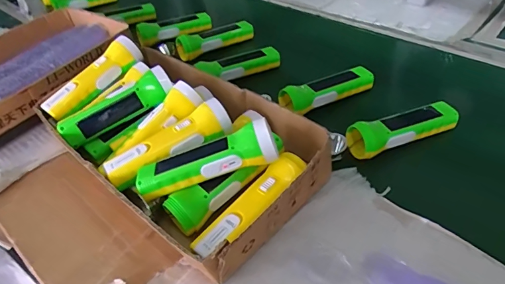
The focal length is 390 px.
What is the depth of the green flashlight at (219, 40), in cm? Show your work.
Endpoints: (176, 50), (254, 31)
Real size ≈ 16.5 cm
Size in pixels = sqrt((254 - 176)^2 + (50 - 31)^2) = 80 px
Distance = focal length * real size / size in pixels = 390 * 16.5 / 80 = 80.4 cm
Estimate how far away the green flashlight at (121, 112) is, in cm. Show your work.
Endpoints: (64, 139), (169, 78)
Real size ≈ 17.5 cm
Size in pixels = sqrt((169 - 64)^2 + (139 - 78)^2) = 121 px
Distance = focal length * real size / size in pixels = 390 * 17.5 / 121 = 56.4 cm
